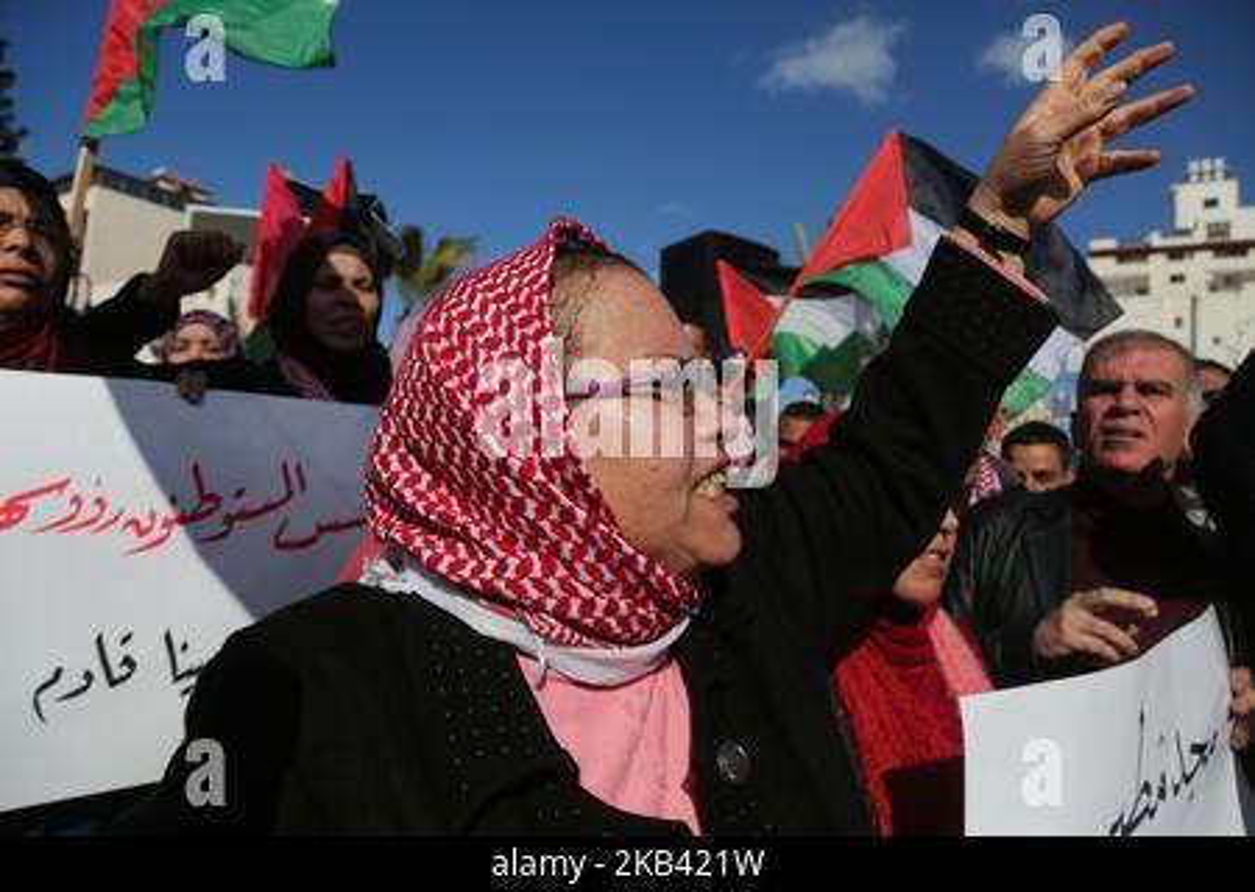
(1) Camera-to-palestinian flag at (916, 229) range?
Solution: 280 cm
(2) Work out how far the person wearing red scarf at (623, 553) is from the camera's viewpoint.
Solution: 94 cm
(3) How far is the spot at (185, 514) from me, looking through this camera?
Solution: 153 cm
